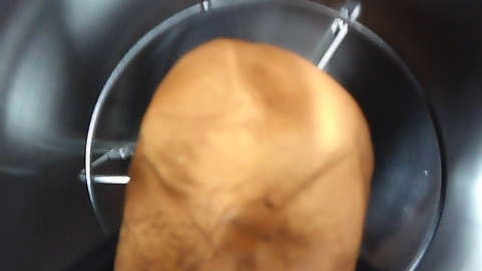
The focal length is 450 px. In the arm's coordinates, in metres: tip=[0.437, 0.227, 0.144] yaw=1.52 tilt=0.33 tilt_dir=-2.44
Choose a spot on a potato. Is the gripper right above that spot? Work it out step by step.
Potato: pixel (245, 216)
Where the gripper would land: (220, 243)
Offset right in the image ≈ 0.012 m
Offset up in the image ≈ 0.020 m
Image right, in the arm's axes = (cos(yaw), sin(yaw)) = (cos(1.52), sin(1.52)) = (0.051, 0.999)
Image up, in the arm's axes = (-sin(yaw), cos(yaw)) = (-0.999, 0.051)
Move = offset right × image right + offset up × image up = 0.012 × (0.051, 0.999) + 0.020 × (-0.999, 0.051) = (-0.019, 0.013) m
Target = tip + move = (0.437, 0.227) + (-0.019, 0.013) = (0.418, 0.240) m
Length of the move = √((-0.019)² + 0.013²) = 0.023 m
Lined up (within 0.02 m)? 0.023 ≥ 0.02, so no
